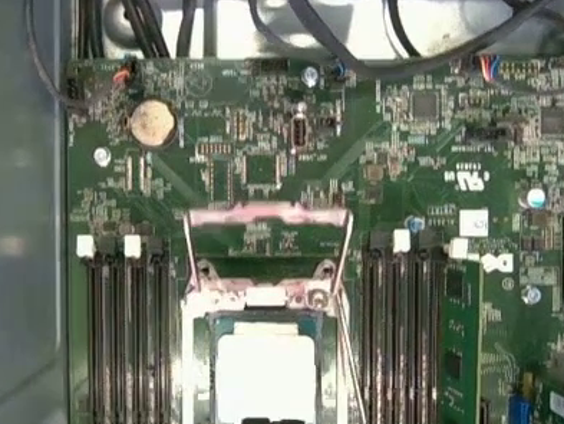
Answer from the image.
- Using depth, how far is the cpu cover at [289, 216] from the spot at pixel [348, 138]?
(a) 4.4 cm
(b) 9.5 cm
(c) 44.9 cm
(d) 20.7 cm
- a
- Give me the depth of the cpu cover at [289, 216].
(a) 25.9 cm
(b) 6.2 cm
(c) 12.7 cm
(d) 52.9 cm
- a
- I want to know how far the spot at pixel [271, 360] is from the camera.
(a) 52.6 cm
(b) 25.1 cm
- b
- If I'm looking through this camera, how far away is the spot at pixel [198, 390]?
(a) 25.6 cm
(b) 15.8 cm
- a
